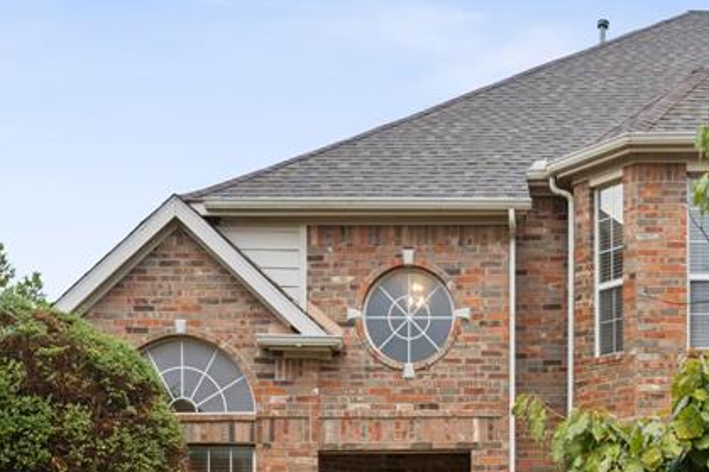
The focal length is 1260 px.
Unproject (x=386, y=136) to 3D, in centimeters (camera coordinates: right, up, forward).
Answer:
(43, 130, 1669)

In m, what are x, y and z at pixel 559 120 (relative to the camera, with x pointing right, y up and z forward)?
(2.75, 1.54, 16.89)

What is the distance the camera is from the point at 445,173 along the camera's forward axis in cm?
1550

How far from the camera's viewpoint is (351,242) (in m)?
15.1

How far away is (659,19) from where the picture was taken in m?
19.2

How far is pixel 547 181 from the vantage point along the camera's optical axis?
585 inches

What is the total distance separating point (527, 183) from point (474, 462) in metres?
3.38

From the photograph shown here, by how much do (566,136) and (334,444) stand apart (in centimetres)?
517

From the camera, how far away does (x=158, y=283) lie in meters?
14.8

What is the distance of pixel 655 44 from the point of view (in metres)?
18.4

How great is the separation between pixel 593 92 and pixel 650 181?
13.7 feet

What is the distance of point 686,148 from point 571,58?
565 cm

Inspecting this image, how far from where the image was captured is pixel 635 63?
59.0 ft

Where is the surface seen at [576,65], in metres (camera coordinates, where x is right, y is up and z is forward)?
(3.25, 2.49, 18.46)

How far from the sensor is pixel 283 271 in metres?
15.2

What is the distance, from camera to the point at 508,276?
14.8 meters

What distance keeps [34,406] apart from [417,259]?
5067mm
